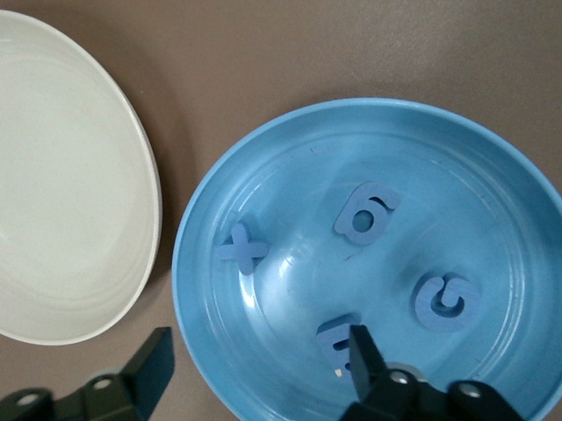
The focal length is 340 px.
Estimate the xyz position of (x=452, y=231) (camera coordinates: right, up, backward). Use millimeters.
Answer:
(86, -10, -171)

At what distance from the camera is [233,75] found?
0.184m

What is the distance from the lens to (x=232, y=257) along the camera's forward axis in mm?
194

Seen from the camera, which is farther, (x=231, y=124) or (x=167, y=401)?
(x=167, y=401)

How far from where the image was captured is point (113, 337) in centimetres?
24.1

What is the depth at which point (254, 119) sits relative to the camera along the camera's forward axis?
186 millimetres

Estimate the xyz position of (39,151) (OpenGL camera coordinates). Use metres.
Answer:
(-0.157, 0.039, -0.218)

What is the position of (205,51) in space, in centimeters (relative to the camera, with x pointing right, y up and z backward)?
(-4.3, 8.8, -18.4)

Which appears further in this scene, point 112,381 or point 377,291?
point 377,291

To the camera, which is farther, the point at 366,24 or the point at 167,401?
the point at 167,401

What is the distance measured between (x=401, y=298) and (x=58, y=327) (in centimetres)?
22.0

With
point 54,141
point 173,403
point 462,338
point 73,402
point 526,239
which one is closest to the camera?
point 73,402

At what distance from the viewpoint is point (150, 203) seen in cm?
19.2

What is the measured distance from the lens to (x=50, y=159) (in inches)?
8.55

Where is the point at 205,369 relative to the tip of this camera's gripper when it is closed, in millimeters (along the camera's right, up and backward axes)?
(-33, -31, -30)

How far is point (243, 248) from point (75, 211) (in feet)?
0.393

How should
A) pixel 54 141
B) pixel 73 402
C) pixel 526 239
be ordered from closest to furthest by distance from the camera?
pixel 73 402
pixel 526 239
pixel 54 141

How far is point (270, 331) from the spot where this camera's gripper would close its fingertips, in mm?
44

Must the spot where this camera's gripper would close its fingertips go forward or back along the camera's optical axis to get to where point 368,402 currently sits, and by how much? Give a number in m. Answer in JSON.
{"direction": "back", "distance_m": 0.073}

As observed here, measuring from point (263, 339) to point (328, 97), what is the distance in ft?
0.477

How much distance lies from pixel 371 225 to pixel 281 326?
8.3cm

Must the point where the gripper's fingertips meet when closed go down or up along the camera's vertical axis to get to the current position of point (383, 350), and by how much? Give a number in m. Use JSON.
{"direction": "down", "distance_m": 0.019}

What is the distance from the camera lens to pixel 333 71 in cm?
17.2

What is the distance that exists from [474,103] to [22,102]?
0.858 feet

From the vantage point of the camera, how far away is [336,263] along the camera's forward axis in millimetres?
188

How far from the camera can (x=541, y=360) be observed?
0.530ft

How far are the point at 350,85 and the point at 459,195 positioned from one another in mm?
77
